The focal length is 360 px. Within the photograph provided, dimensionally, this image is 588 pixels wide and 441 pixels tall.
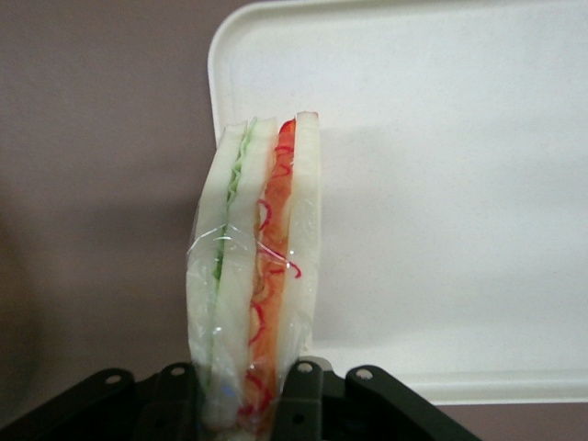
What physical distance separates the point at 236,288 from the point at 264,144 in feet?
0.262

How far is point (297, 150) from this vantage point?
17.4 centimetres

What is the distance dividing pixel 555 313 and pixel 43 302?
0.376m

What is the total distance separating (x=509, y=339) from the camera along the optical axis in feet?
0.833

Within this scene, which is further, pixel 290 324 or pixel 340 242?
pixel 340 242

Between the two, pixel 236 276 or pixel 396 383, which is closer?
pixel 396 383

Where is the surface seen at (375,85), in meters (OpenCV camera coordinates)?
(0.049, -0.087, 0.221)

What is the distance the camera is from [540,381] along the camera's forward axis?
0.260 metres

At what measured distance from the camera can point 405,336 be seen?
25.8cm

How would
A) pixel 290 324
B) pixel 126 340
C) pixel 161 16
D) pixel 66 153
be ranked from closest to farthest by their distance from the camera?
pixel 290 324, pixel 161 16, pixel 66 153, pixel 126 340

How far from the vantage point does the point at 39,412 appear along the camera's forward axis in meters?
0.095

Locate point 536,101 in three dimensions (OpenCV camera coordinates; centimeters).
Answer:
(14.7, -7.6, 21.8)

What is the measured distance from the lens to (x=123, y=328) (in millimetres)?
274

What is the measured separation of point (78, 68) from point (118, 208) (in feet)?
0.308

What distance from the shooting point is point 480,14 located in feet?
0.684

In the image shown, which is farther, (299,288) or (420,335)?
(420,335)

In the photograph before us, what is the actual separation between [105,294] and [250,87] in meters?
0.186

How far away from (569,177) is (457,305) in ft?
0.357

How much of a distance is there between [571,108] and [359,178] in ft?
0.442

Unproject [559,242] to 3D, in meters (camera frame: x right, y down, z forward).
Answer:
(0.176, 0.011, 0.236)

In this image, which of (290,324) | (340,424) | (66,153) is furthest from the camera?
(66,153)

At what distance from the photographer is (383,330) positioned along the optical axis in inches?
10.13

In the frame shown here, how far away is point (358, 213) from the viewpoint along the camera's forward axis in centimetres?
23.9
